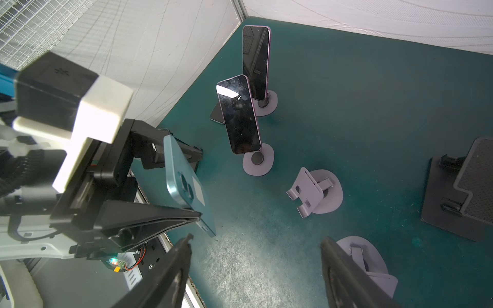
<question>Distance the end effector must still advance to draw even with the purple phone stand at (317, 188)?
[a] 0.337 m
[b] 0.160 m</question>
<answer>b</answer>
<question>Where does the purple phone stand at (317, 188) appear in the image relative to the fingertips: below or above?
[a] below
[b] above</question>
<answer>b</answer>
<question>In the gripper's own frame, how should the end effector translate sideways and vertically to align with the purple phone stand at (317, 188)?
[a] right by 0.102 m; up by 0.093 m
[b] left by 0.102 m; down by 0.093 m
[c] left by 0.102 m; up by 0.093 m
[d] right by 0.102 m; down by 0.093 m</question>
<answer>d</answer>
